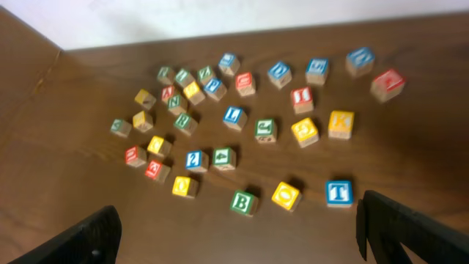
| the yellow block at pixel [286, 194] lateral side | right |
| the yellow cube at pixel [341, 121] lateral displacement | right 0.157 metres |
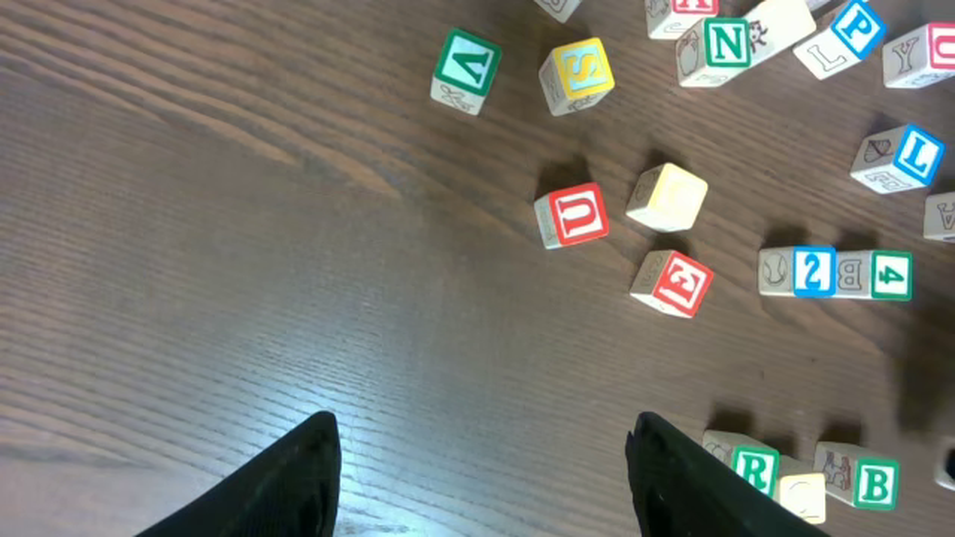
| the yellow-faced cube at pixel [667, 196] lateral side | right |
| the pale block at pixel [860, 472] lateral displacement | right 0.230 metres |
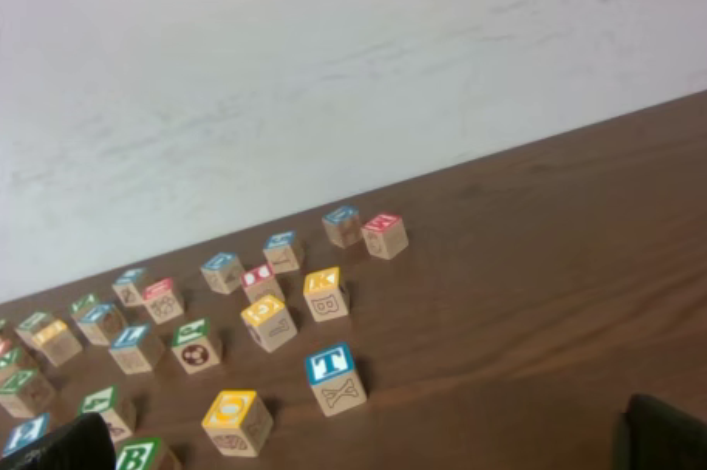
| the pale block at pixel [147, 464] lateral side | left |
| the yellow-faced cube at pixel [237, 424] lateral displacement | left 0.073 metres |
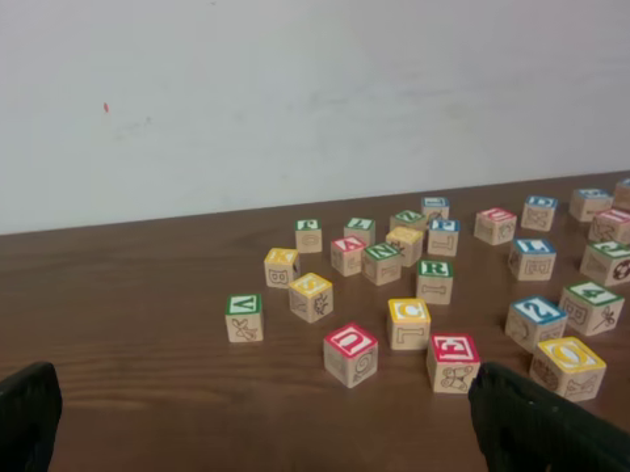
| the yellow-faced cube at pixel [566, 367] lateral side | right |
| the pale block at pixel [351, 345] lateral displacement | right 0.067 metres |
